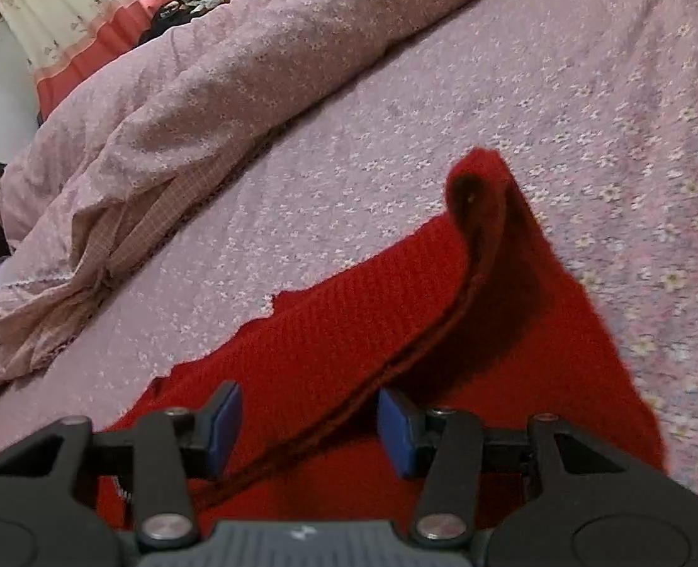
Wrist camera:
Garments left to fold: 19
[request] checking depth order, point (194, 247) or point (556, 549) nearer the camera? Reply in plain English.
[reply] Point (556, 549), it seems.
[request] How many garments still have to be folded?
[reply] 19 garments
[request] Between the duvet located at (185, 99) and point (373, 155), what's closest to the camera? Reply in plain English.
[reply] Point (373, 155).
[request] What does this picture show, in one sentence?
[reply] A two-fingered gripper is positioned over a folded red knitted cloth lying on a bed with pink floral bedding.
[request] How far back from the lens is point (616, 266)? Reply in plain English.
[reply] The depth is 18.3 centimeters.
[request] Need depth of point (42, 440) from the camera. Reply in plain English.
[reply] Close to 7.3 centimeters.
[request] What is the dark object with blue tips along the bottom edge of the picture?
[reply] A robot-style gripper
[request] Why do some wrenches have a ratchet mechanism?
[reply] It lets you keep turning a fastener without lifting the wrench off and repositioning it after each stroke.
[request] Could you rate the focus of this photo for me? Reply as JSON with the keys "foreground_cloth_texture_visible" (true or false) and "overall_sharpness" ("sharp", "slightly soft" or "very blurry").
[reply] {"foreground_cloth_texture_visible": true, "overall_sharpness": "slightly soft"}
